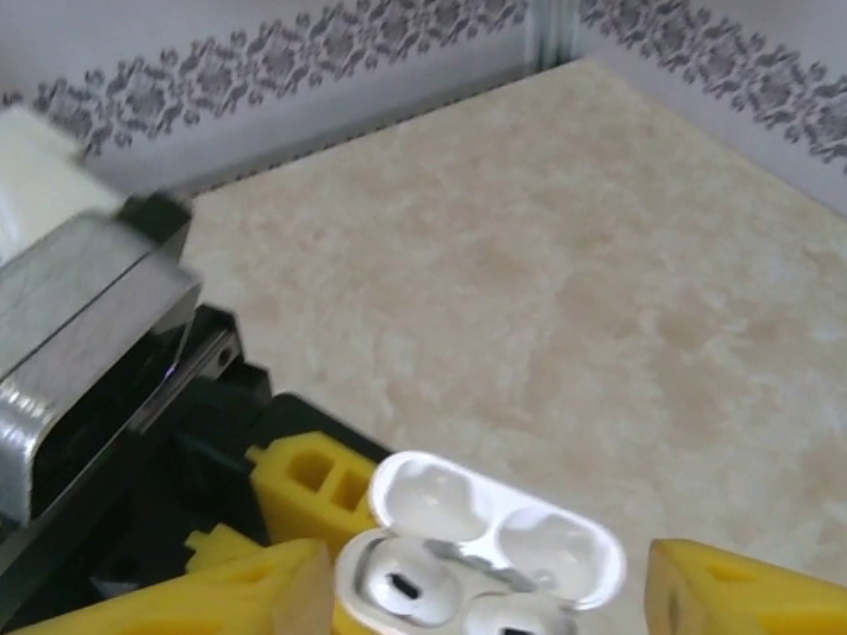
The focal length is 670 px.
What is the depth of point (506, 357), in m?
0.46
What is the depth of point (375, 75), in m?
0.67
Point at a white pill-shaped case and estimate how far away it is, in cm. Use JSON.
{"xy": [479, 576], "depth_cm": 14.9}
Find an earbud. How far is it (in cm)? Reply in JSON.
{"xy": [408, 584], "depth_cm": 14.3}
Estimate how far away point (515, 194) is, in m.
0.58
